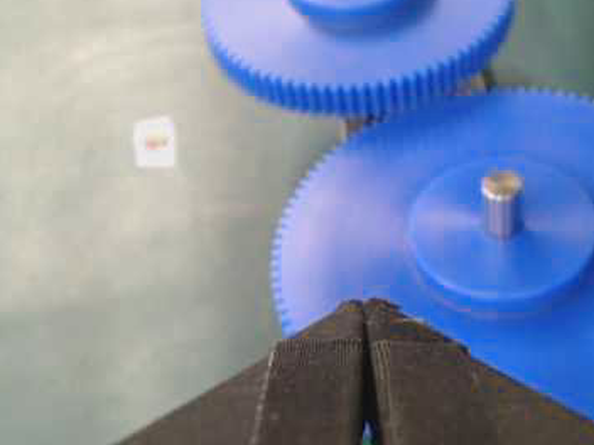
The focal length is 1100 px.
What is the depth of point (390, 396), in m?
0.116
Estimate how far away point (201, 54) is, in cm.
52.4
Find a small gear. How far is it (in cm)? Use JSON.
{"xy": [356, 7], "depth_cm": 40.7}
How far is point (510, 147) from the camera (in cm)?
38.9
